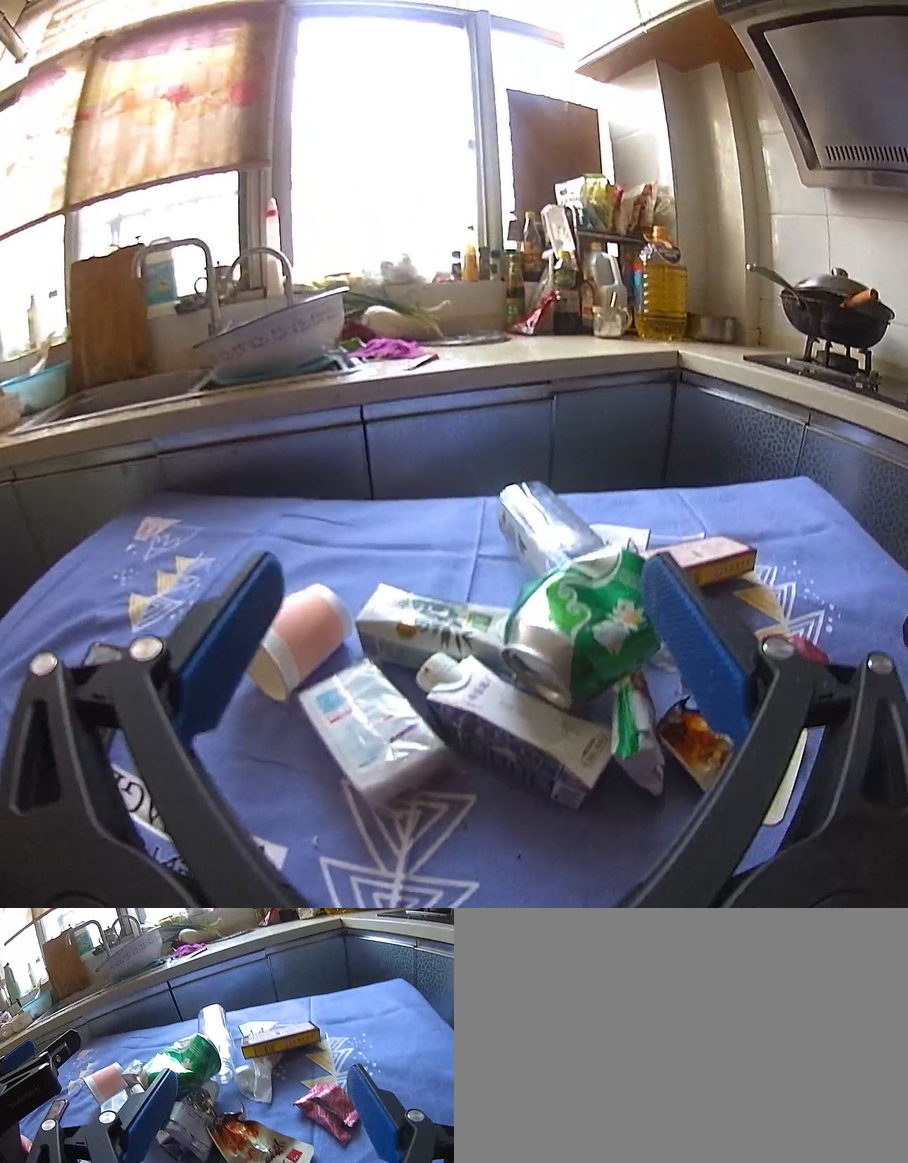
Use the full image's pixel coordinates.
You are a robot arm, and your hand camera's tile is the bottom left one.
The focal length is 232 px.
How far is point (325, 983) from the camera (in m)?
1.004
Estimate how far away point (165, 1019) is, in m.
0.819
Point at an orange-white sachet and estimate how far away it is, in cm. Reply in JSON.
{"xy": [266, 1158], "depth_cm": 21.7}
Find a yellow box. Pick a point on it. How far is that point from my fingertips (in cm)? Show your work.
Where the fingertips would meet: pixel (263, 1071), depth ≈ 12.9 cm
Yellow box: pixel (281, 1041), depth ≈ 34.7 cm
Ahead = object depth - fingertip depth = 34.7 - 12.9 = 21.8 cm
Right of the fingertips ≈ 2.9 cm
Down from the fingertips ≈ 1.4 cm
Straight-line distance = √(ahead² + right² + down²) = √(21.8² + 2.9² + 1.4²) = 22.0 cm
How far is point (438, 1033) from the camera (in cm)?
28.8
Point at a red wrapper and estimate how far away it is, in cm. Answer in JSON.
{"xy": [328, 1109], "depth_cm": 24.5}
